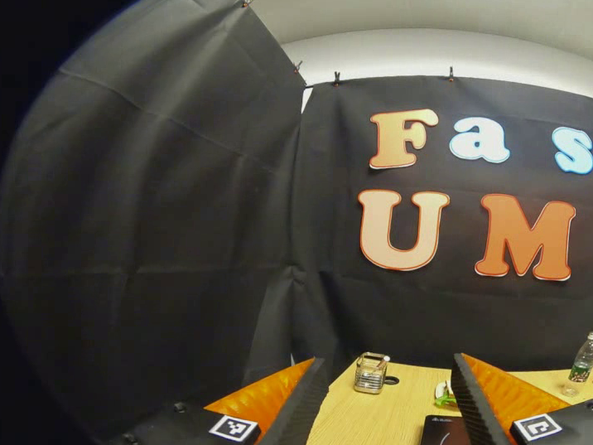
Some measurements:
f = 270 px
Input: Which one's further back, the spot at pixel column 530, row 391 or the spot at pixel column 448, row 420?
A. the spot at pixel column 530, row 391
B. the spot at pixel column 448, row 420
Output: B.
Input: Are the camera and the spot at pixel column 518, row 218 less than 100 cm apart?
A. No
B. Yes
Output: B.
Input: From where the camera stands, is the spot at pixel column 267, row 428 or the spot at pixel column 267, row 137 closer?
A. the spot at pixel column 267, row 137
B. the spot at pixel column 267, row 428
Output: B.
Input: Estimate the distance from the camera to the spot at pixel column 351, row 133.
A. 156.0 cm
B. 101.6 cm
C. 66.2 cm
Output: B.
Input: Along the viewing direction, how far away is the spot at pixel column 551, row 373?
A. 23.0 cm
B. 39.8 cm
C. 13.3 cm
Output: B.
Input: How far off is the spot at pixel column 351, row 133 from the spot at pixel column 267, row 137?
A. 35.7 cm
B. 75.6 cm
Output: A.
